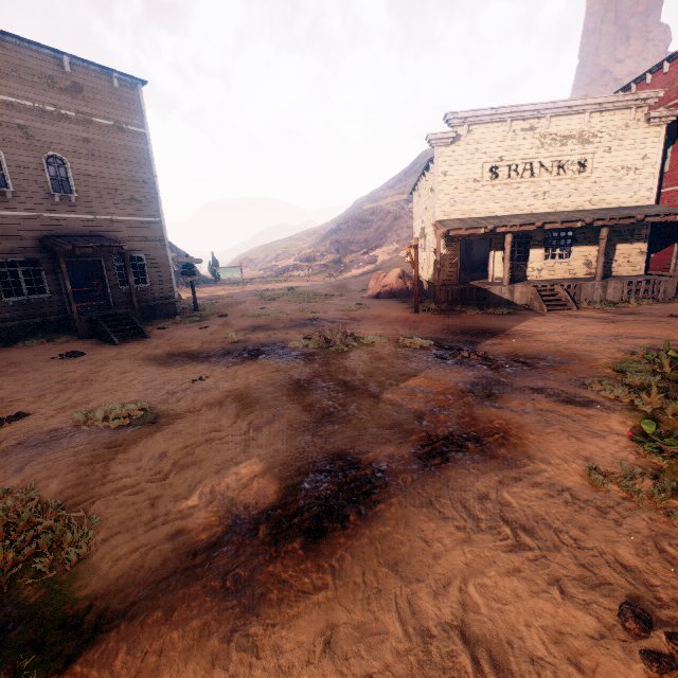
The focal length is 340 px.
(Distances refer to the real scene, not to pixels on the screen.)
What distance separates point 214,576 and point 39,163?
17.2 m

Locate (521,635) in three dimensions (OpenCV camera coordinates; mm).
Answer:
(1385, 2243, 2568)

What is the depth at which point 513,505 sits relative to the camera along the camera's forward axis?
384 cm

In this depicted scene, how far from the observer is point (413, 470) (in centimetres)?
455

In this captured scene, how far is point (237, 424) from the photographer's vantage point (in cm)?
603

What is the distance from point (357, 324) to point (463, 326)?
163 inches

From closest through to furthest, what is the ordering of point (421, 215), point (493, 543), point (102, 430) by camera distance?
1. point (493, 543)
2. point (102, 430)
3. point (421, 215)

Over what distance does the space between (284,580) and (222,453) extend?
249 centimetres

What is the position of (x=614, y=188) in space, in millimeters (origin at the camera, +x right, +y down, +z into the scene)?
(13025, -7125, 16000)

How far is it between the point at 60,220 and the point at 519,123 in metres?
20.6

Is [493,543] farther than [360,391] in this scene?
No

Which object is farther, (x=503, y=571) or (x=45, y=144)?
(x=45, y=144)

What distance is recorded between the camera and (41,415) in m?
6.79

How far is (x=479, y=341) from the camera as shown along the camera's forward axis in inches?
414

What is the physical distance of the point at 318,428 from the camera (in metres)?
5.82

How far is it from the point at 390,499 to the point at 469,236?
16.1m

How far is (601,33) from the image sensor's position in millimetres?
75688

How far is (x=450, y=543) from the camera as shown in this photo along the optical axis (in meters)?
3.38

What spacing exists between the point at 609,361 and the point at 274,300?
63.3 ft

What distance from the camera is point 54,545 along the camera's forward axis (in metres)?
3.62

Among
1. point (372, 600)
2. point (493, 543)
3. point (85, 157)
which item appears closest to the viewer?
point (372, 600)

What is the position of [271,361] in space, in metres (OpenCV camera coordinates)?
(-1.87, 0.63, 9.42)

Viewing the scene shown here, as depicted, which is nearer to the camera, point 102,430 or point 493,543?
point 493,543
